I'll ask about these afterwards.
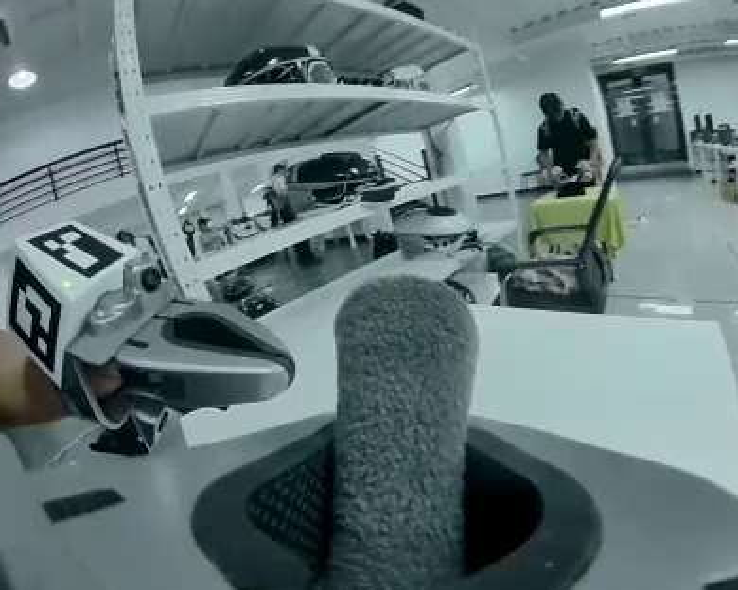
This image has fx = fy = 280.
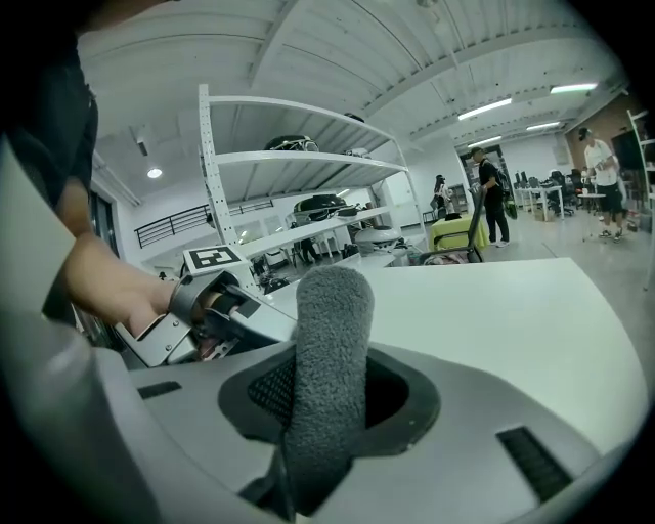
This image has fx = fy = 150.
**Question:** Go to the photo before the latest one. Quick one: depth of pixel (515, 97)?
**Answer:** around 13.4 ft

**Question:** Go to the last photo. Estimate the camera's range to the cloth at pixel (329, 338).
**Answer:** around 0.2 ft

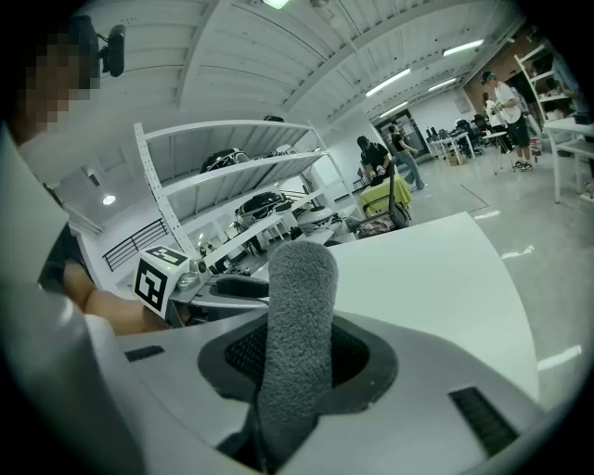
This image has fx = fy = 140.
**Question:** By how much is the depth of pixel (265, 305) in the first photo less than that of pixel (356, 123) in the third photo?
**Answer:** 8.1 ft

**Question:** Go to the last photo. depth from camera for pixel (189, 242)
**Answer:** around 1.9 ft

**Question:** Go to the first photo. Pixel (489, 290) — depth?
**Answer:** around 5.5 ft

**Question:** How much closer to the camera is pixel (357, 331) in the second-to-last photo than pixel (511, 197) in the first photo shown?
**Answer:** 5.7 ft

